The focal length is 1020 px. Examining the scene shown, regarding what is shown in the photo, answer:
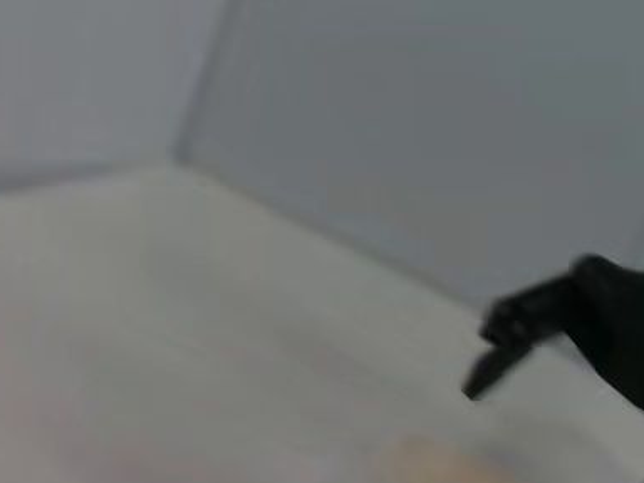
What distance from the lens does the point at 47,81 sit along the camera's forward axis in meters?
0.687

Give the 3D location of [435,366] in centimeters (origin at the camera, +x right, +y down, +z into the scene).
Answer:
(8.0, 8.8, 71.8)

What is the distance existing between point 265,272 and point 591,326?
324 mm

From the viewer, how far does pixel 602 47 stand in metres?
0.790

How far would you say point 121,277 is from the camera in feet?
2.099

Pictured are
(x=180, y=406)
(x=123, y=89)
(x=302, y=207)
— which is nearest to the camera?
(x=180, y=406)

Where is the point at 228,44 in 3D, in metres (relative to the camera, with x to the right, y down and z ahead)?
(-0.079, -0.167, 0.880)

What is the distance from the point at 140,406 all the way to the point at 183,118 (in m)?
0.430

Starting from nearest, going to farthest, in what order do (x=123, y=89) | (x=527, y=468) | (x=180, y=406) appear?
1. (x=180, y=406)
2. (x=527, y=468)
3. (x=123, y=89)

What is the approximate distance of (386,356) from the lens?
69.8 centimetres

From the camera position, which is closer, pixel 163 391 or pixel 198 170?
pixel 163 391

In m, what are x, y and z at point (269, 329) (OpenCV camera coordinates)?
(-0.034, 0.057, 0.658)

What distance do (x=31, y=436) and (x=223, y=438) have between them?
0.103 meters

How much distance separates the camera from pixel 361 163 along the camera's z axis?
86.4 centimetres

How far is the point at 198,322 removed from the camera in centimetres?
62.6

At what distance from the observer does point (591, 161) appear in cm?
80.7

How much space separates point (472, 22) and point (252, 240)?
0.796ft

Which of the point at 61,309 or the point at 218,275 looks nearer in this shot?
the point at 61,309

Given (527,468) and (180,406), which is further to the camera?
(527,468)

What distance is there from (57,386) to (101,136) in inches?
12.84

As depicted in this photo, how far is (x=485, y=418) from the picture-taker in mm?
669

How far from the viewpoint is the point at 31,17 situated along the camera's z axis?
64.0cm

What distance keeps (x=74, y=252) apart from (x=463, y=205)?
33.8cm
